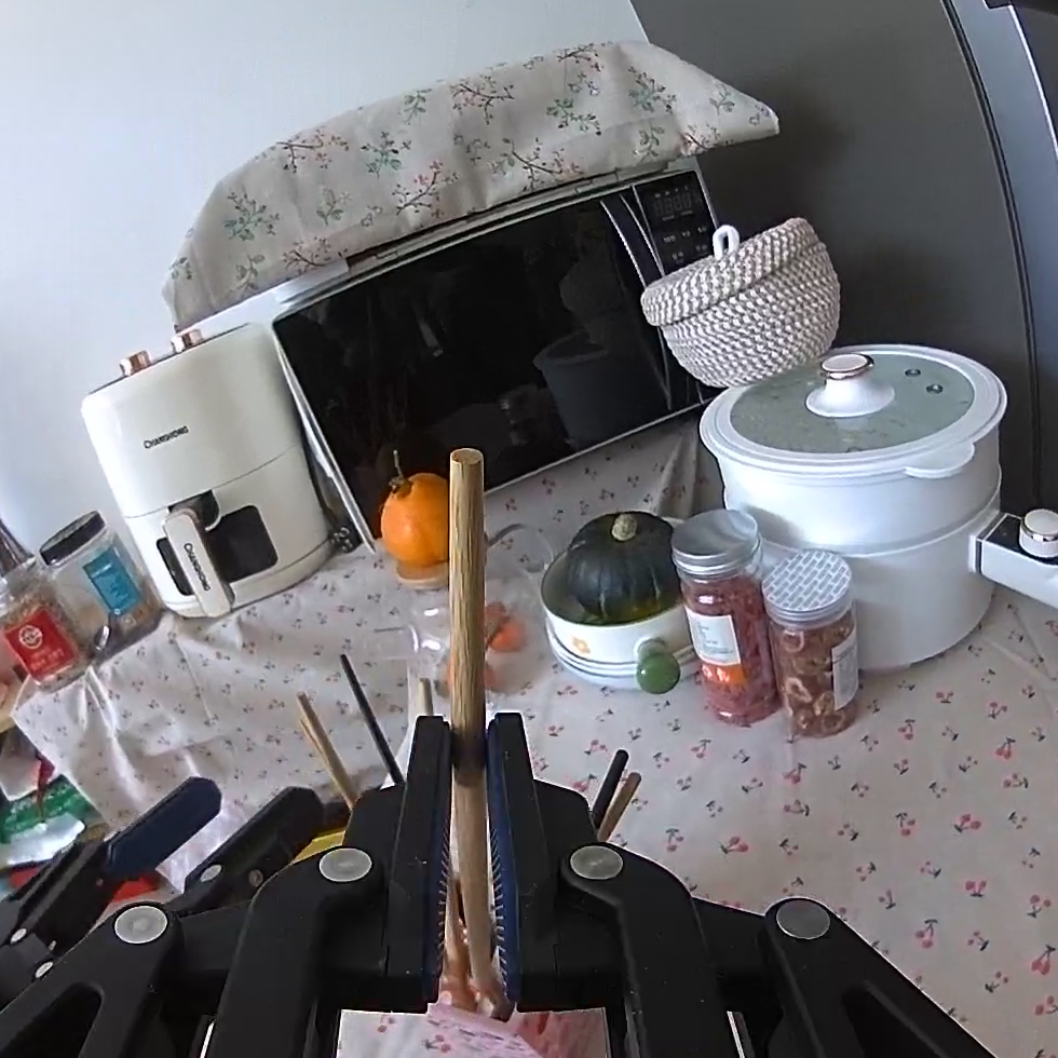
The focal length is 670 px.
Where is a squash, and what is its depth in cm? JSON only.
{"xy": [416, 510], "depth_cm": 52.4}
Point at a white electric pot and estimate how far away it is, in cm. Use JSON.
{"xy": [866, 456], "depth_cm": 33.9}
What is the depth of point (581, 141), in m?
0.506
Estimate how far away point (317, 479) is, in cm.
74.3
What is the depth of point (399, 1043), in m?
0.320
